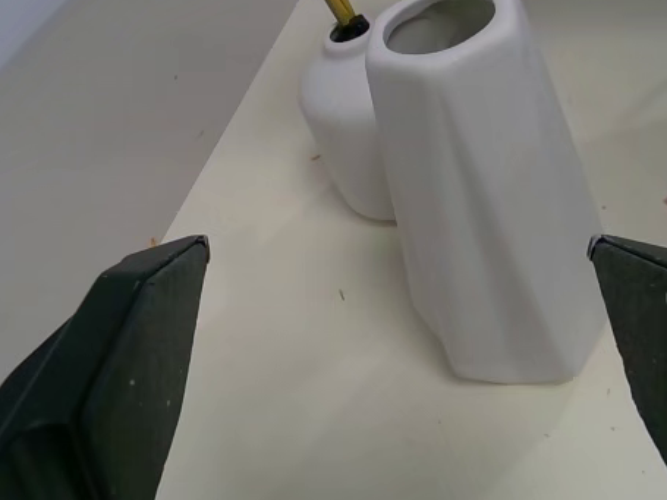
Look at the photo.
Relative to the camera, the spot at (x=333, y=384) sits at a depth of 26 centimeters.
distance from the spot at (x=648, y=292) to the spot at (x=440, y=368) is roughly 17 centimeters
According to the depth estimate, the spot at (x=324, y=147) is 28 centimeters from the camera.
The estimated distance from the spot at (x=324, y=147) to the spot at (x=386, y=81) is 13 centimeters.
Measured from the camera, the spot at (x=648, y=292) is 9 centimeters away.
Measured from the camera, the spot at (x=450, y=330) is 21 centimeters away.
